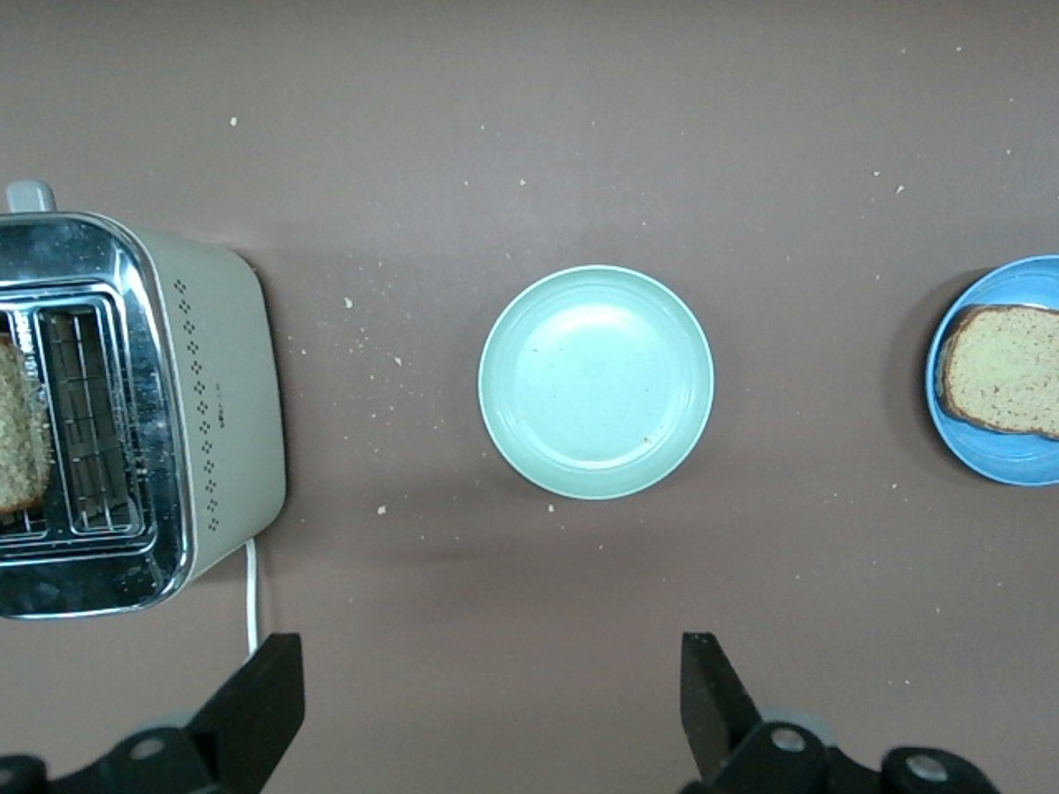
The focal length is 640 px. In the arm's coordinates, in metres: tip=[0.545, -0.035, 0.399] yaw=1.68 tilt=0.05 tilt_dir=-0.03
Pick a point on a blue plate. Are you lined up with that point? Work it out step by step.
Blue plate: pixel (598, 363)
Spot straight below the gripper: (526, 410)
Gap right in the picture ≈ 0.063 m
Gap up in the picture ≈ 0.039 m
Picture right, in the arm's axes = (cos(yaw), sin(yaw)) = (cos(1.68), sin(1.68)) = (-0.109, 0.994)
Picture up, in the arm's axes = (-sin(yaw), cos(yaw)) = (-0.994, -0.109)
Move = gap right · picture right + gap up · picture up = 0.063 · (-0.109, 0.994) + 0.039 · (-0.994, -0.109) = (-0.046, 0.058) m
Goal = tip + move = (0.545, -0.035) + (-0.046, 0.058) = (0.499, 0.023) m
Length of the move = √((-0.046)² + 0.058²) = 0.074 m
Lined up (within 0.02 m)? 0.074 ≥ 0.02, so no
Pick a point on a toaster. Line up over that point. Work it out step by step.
Toaster: pixel (138, 326)
Spot straight below the gripper: (526, 410)
Gap right in the picture ≈ -0.222 m
Gap up in the picture ≈ 0.082 m
Picture right, in the arm's axes = (cos(yaw), sin(yaw)) = (cos(1.68), sin(1.68)) = (-0.109, 0.994)
Picture up, in the arm's axes = (-sin(yaw), cos(yaw)) = (-0.994, -0.109)
Move = gap right · picture right + gap up · picture up = -0.222 · (-0.109, 0.994) + 0.082 · (-0.994, -0.109) = (-0.057, -0.230) m
Goal = tip + move = (0.545, -0.035) + (-0.057, -0.230) = (0.488, -0.265) m
Length of the move = √((-0.057)² + (-0.230)²) = 0.237 m
Lined up before moving (within 0.02 m)? 0.237 ≥ 0.02, so no
